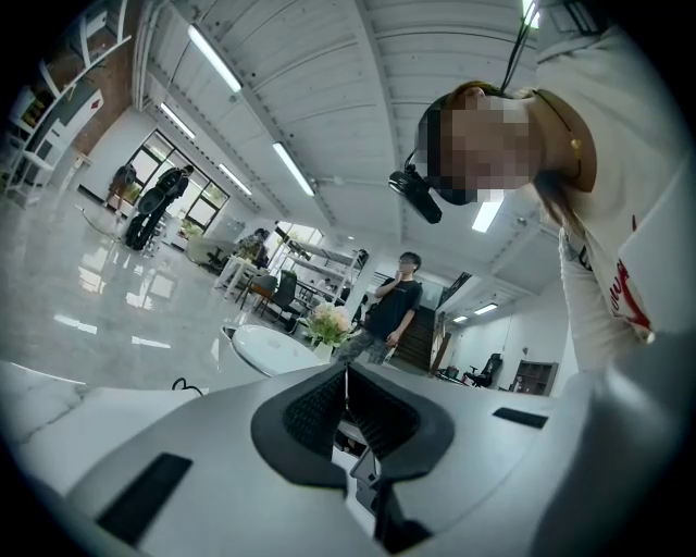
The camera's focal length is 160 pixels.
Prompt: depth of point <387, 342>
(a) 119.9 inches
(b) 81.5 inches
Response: b

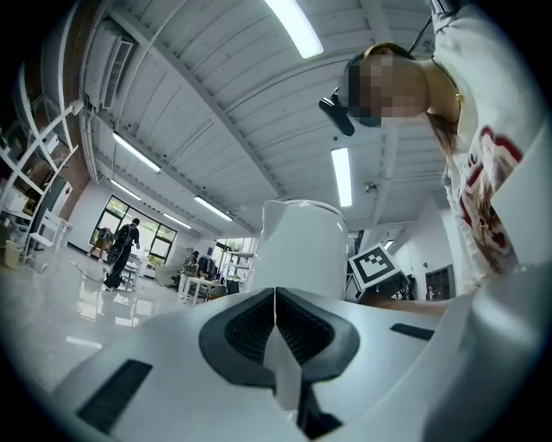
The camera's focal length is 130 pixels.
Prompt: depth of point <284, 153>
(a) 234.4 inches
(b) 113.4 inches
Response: b

